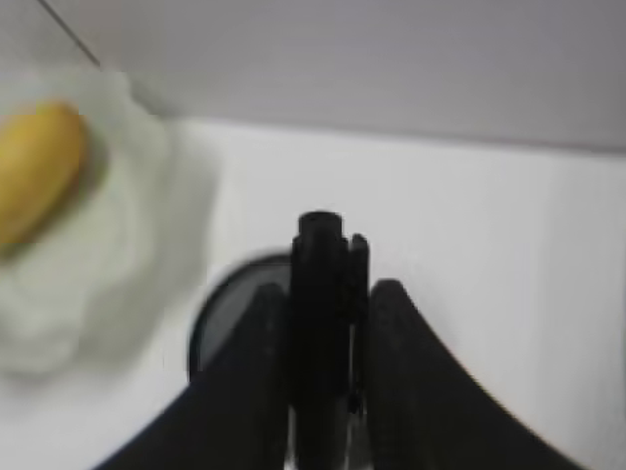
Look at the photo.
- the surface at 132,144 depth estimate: 46.9 cm
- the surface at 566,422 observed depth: 32.7 cm
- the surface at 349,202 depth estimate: 41.6 cm
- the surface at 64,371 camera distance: 43.3 cm
